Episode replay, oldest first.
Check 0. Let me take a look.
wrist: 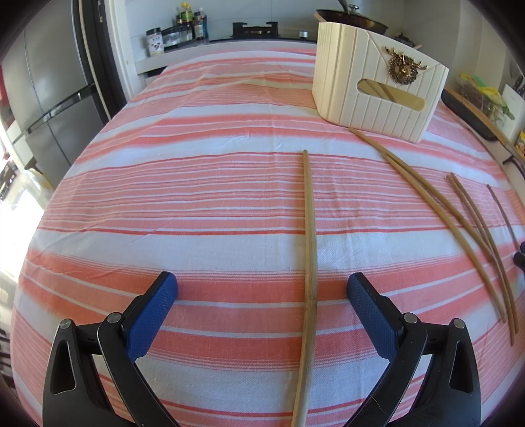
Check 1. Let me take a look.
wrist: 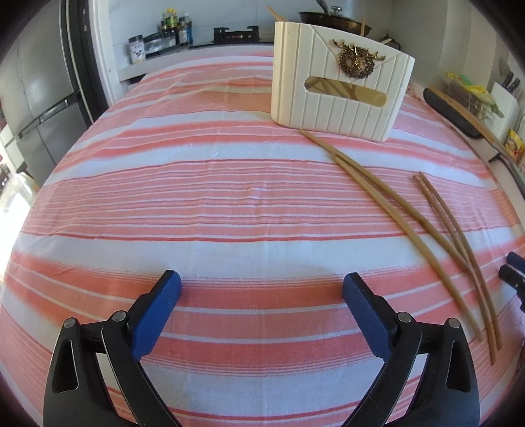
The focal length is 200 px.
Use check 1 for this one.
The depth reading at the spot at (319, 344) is 0.091 metres.
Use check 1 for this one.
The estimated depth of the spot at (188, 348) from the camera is 0.087 metres.
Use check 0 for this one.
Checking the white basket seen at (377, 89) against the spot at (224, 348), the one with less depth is the spot at (224, 348).
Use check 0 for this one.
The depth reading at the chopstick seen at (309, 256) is 0.119 metres.
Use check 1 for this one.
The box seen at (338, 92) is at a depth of 0.174 metres.
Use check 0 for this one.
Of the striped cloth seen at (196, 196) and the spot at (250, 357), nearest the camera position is the spot at (250, 357).
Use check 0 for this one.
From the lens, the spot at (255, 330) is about 0.094 metres away.
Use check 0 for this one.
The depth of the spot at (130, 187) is 0.155 metres.
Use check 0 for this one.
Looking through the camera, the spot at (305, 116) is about 0.219 metres away.
